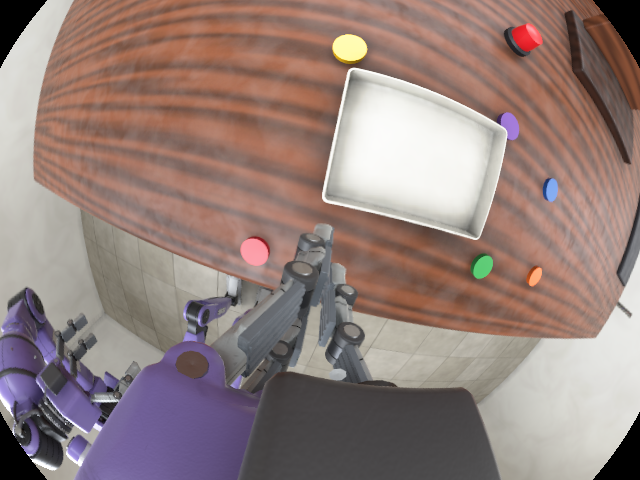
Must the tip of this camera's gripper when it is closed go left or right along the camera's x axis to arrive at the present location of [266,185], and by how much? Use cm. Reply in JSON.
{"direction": "left", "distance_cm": 7.1}

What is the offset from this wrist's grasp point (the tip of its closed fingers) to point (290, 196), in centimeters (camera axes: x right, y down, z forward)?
(-3.9, -8.7, 12.7)

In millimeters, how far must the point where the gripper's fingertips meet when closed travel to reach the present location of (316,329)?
1286

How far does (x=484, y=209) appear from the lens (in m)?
0.236

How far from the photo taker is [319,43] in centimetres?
20.0

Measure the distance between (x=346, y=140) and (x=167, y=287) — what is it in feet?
5.402

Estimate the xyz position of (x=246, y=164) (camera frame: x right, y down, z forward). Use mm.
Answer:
(-97, -100, 266)

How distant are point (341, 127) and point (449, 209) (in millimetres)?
181

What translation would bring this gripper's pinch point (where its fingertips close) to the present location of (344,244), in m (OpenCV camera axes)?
(0.032, -0.025, 0.146)

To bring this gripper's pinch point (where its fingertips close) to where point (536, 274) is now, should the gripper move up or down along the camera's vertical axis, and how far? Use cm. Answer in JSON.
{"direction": "down", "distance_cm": 3.8}

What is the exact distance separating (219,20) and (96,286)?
2.823 metres

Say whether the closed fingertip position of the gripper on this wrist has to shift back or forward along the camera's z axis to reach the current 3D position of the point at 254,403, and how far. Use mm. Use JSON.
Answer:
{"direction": "back", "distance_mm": 118}

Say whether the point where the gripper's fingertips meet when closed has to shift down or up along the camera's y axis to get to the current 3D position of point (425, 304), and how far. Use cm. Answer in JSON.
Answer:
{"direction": "down", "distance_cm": 7.7}

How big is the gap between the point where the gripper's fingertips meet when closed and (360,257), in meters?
0.162

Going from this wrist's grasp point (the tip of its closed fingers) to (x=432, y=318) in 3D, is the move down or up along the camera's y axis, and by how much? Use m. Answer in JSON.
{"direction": "down", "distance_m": 0.108}

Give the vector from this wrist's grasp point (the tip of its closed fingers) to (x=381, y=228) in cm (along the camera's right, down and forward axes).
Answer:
(8.1, -4.6, 13.4)

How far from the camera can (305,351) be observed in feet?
4.623

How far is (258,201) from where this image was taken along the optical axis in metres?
0.284

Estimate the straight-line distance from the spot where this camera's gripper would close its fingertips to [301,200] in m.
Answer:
0.154

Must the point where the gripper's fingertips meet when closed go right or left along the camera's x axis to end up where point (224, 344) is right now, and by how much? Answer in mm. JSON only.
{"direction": "left", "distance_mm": 27}
